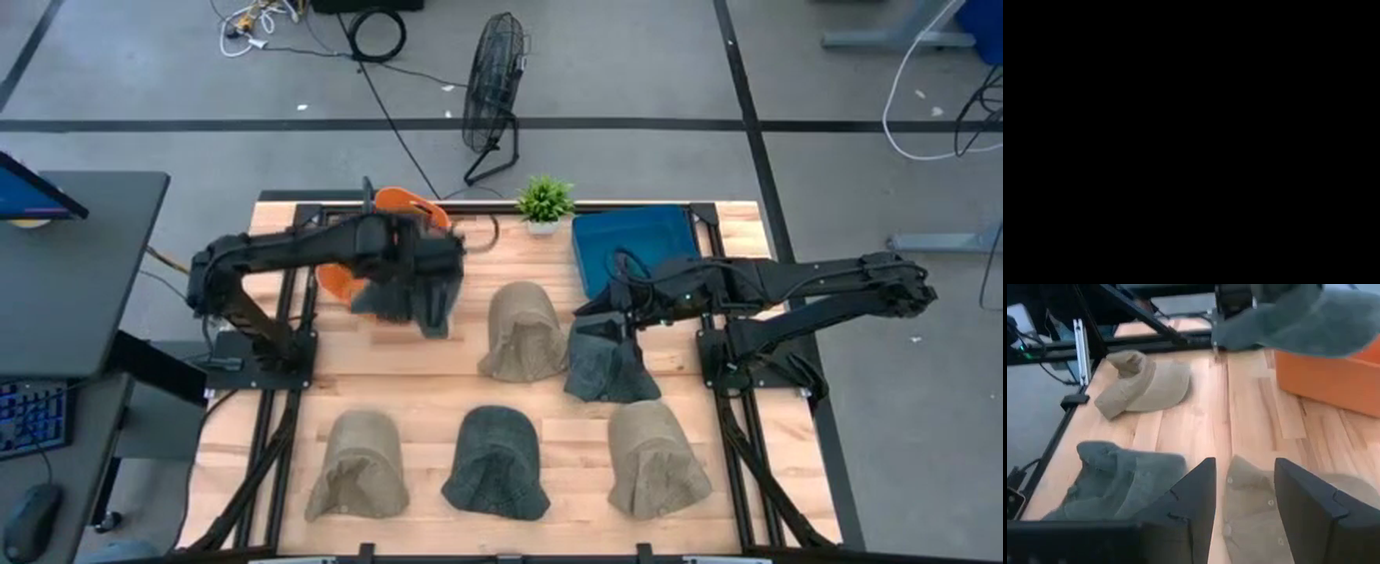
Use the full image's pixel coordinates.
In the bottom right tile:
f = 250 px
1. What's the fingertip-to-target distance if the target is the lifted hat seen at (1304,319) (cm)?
25.3 centimetres
